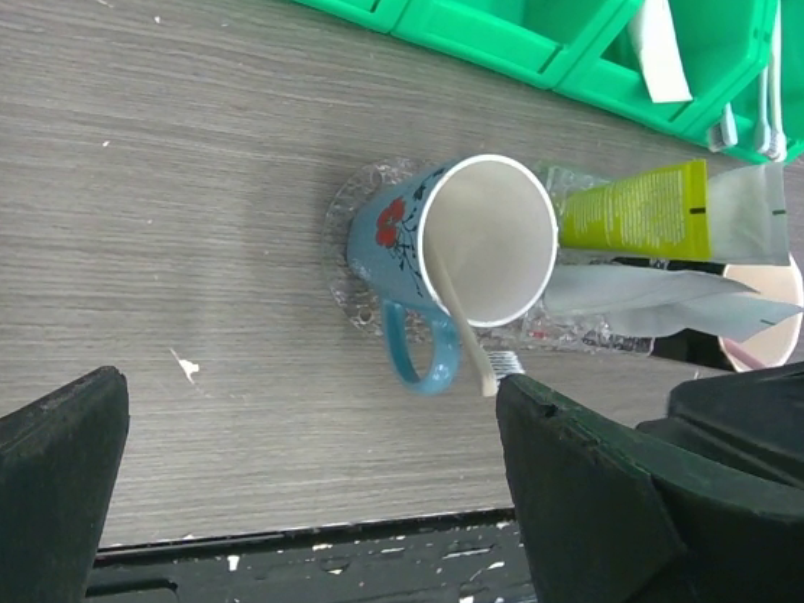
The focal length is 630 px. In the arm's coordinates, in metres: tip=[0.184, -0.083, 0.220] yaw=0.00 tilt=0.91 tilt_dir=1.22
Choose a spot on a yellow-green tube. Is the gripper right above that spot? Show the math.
Yellow-green tube: at (638, 216)
Where the gripper would land: (160, 328)
Offset right in the picture ~ 0.210 m
Offset up in the picture ~ 0.057 m
Picture right, in the arm's axes = (cos(yaw), sin(yaw)) = (cos(0.00), sin(0.00)) = (1.000, 0.000)
Picture up, in the arm's axes = (-sin(yaw), cos(yaw)) = (0.000, 1.000)
Move = offset right * picture right + offset up * picture up = 0.210 * (1.000, 0.000) + 0.057 * (0.000, 1.000) = (0.210, 0.057) m
New position = tip + move = (0.184, -0.083) + (0.210, 0.057) = (0.394, -0.026) m
Distance to move = sqrt(0.210**2 + 0.057**2) = 0.218 m
Lined up (within 0.02 m)? 0.218 >= 0.02, so no
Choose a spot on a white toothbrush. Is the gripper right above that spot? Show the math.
White toothbrush: at (450, 300)
Where the gripper would land: (160, 328)
Offset right in the picture ~ 0.119 m
Offset up in the picture ~ 0.016 m
Picture right, in the arm's axes = (cos(yaw), sin(yaw)) = (cos(0.00), sin(0.00)) = (1.000, 0.000)
Picture up, in the arm's axes = (-sin(yaw), cos(yaw)) = (0.000, 1.000)
Move = offset right * picture right + offset up * picture up = 0.119 * (1.000, 0.000) + 0.016 * (0.000, 1.000) = (0.119, 0.016) m
New position = tip + move = (0.184, -0.083) + (0.119, 0.016) = (0.303, -0.067) m
Distance to move = sqrt(0.119**2 + 0.016**2) = 0.120 m
Lined up (within 0.02 m)? 0.120 >= 0.02, so no
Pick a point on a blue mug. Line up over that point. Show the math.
Blue mug: at (476, 203)
Where the gripper would land: (160, 328)
Offset right in the picture ~ 0.157 m
Offset up in the picture ~ 0.068 m
Picture right, in the arm's axes = (cos(yaw), sin(yaw)) = (cos(0.00), sin(0.00)) = (1.000, 0.000)
Picture up, in the arm's axes = (-sin(yaw), cos(yaw)) = (0.000, 1.000)
Move = offset right * picture right + offset up * picture up = 0.157 * (1.000, 0.000) + 0.068 * (0.000, 1.000) = (0.157, 0.068) m
New position = tip + move = (0.184, -0.083) + (0.157, 0.068) = (0.341, -0.015) m
Distance to move = sqrt(0.157**2 + 0.068**2) = 0.171 m
Lined up before moving (within 0.02 m)? 0.171 >= 0.02, so no
